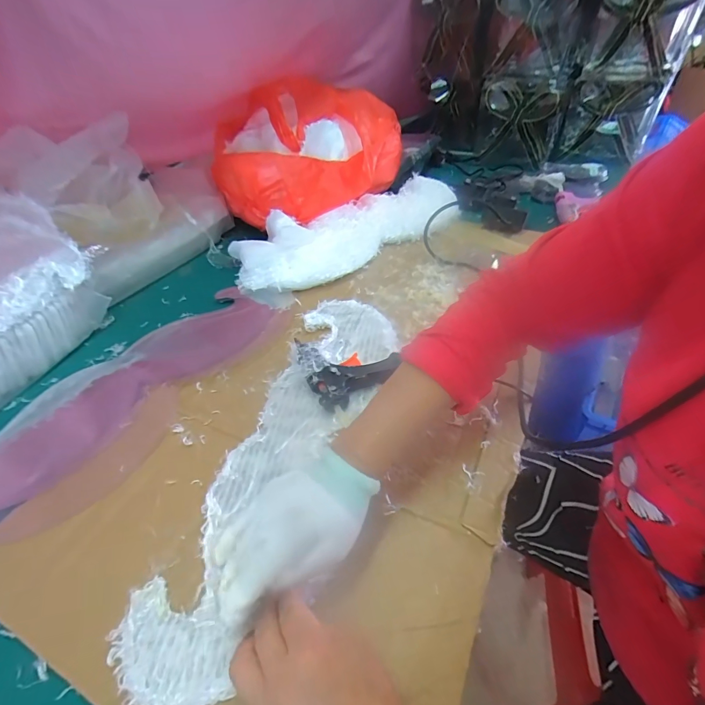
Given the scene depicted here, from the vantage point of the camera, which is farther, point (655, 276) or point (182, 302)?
point (182, 302)

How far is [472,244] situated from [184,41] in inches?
20.93

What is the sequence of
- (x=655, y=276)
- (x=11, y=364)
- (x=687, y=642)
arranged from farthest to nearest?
(x=11, y=364) → (x=687, y=642) → (x=655, y=276)

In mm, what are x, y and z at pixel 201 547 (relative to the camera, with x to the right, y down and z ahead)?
(-124, 161, 323)

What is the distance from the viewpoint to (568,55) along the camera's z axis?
0.997 m

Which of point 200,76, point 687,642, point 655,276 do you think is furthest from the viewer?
point 200,76

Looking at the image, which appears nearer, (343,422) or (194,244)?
(343,422)

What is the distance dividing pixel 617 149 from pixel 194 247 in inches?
42.50

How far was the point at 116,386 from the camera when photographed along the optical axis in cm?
62.3

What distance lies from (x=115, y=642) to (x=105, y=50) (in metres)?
0.715

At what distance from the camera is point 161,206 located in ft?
2.182

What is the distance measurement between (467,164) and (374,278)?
0.626m

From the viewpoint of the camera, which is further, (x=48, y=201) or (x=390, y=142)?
(x=390, y=142)

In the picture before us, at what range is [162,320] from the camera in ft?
1.972

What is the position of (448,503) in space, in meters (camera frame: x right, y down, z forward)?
(0.086, 0.134, 0.348)

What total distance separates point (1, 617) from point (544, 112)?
124.5 centimetres

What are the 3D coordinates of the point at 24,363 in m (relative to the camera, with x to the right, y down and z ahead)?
(-0.413, 0.014, 0.493)

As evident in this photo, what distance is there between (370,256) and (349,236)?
0.059 metres

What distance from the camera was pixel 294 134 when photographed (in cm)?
74.6

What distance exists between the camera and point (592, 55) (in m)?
1.018

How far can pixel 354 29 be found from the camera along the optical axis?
3.063 ft

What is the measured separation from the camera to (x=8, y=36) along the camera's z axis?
1.443ft

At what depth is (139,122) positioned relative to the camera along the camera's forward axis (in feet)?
2.456
